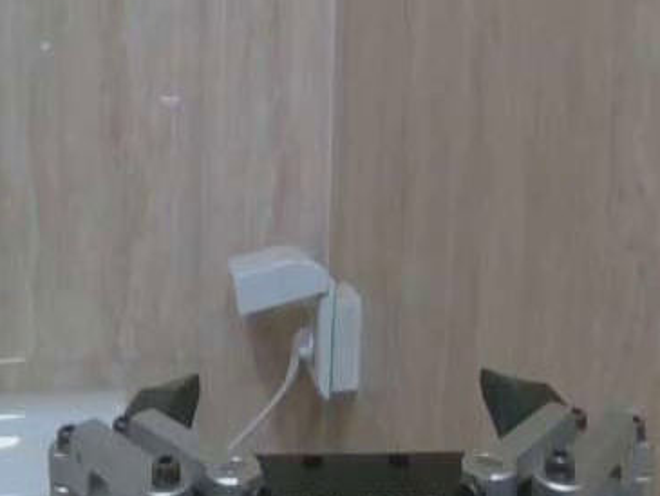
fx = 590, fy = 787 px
Operator: What's the camera depth reading for the surface at 434,393?
a. 1366 millimeters
b. 557 millimeters
c. 356 millimeters
d. 872 millimeters
Robot: b
Operator: I'd like to know the distance between the surface at 113,171 and the surface at 512,285.
a. 1950 millimeters
b. 241 millimeters
c. 971 millimeters
d. 484 millimeters
Robot: d
Operator: I need to know: is the surface at 505,71 over 900 millimeters from the camera?
a. No
b. Yes
Robot: a
